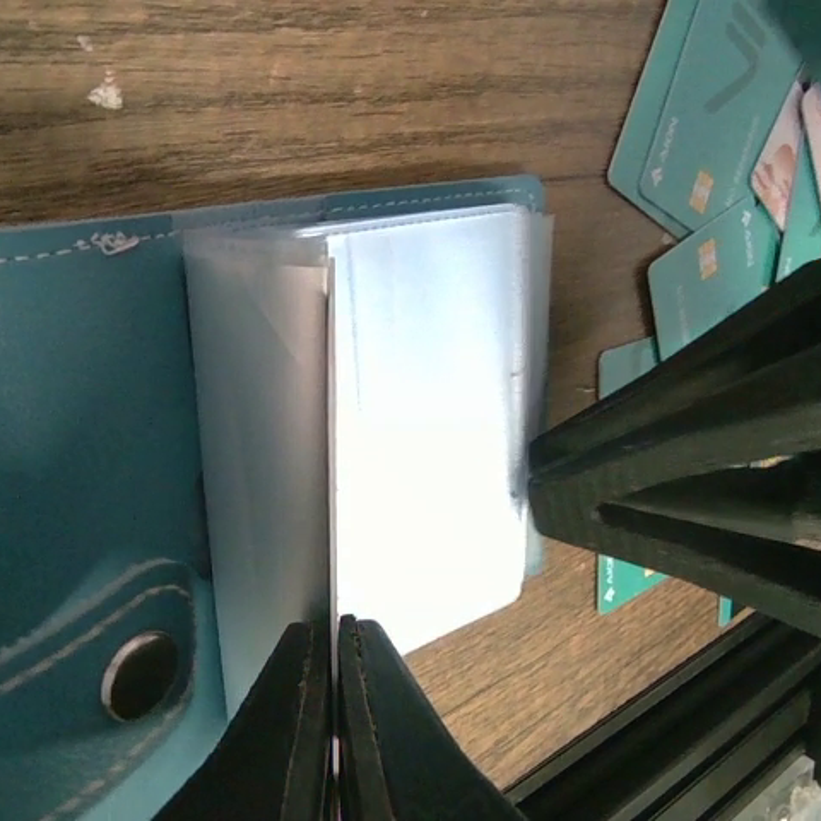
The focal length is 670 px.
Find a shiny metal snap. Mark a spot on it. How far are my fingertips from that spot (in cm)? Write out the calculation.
Where the fingertips would meet: pixel (334, 660), depth ≈ 9.5 cm
Shiny metal snap: pixel (139, 676), depth ≈ 13.3 cm
Ahead = object depth - fingertip depth = 13.3 - 9.5 = 3.8 cm
Right of the fingertips ≈ -3.9 cm
Down from the fingertips ≈ 1.7 cm
Distance = sqrt(ahead^2 + right^2 + down^2) = sqrt(3.8^2 + (-3.9)^2 + 1.7^2) = 5.7 cm
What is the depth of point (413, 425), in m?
0.13
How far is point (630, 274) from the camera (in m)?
0.19
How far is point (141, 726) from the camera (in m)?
0.13
